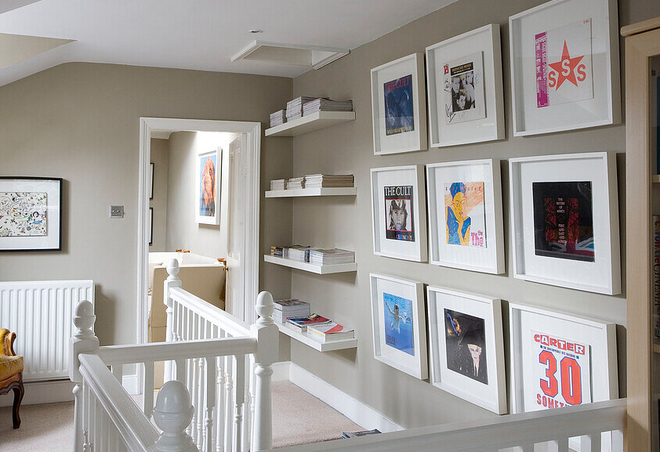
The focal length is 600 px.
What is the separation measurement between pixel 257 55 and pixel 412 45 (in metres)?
1.23

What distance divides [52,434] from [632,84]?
12.2 feet

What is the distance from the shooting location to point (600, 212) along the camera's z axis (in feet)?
7.51

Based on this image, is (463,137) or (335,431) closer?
(463,137)

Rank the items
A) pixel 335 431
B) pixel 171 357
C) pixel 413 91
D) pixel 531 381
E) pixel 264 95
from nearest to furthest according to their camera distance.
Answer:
pixel 171 357, pixel 531 381, pixel 413 91, pixel 335 431, pixel 264 95

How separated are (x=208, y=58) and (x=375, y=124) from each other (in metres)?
1.43

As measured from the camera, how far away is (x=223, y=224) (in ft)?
20.7

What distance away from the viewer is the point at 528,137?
2637mm

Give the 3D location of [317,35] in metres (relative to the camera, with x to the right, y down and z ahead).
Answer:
(-0.08, -1.18, 3.70)

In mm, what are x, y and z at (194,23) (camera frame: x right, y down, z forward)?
(-783, -1165, 3391)

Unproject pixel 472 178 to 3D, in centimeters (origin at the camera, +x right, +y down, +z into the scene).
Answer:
(67, -23, 290)

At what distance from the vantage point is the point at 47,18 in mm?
3219

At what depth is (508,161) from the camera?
275 cm

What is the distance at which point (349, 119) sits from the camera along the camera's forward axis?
399cm

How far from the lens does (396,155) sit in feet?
11.7

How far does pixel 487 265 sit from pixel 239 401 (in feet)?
4.23

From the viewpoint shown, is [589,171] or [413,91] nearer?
[589,171]

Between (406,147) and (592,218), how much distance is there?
4.21 ft

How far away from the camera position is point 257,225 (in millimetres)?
4832

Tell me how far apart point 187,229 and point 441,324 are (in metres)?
5.23

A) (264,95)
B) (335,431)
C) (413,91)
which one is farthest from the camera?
(264,95)

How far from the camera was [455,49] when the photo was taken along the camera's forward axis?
300 centimetres

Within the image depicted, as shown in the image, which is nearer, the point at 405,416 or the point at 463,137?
the point at 463,137
